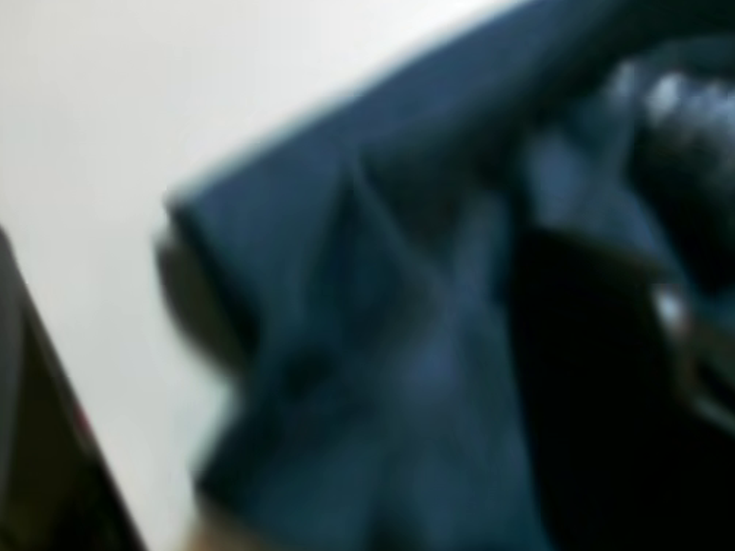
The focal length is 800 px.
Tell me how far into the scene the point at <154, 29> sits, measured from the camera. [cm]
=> 20.9
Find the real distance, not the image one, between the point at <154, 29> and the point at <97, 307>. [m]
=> 0.075
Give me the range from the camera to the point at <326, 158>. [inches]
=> 7.2
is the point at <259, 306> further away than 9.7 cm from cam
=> Yep.
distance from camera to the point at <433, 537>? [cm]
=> 16.0
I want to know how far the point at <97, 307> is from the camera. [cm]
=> 18.7
